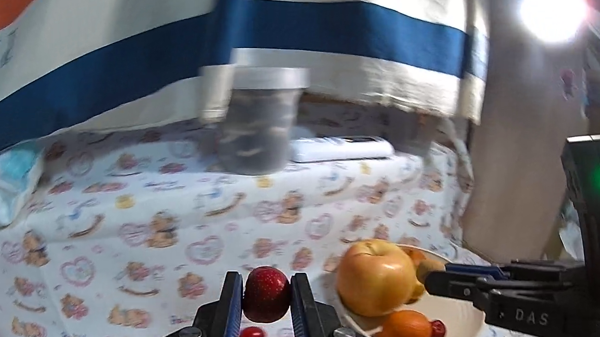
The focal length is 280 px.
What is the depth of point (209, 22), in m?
0.190
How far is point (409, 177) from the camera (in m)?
0.359
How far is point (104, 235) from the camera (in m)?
0.226
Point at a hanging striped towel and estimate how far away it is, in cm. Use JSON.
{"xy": [218, 15], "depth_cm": 18.2}
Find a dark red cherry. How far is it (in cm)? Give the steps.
Location: (265, 299)
Endpoints: (263, 323), (272, 267)
Size in pixels = √((272 − 263)² + (323 − 267)²) = 57 px
Actual size ≈ 2.7 cm
Distance from the camera = focal length × actual size / size in pixels = 280 × 2.7 / 57 = 13.3 cm
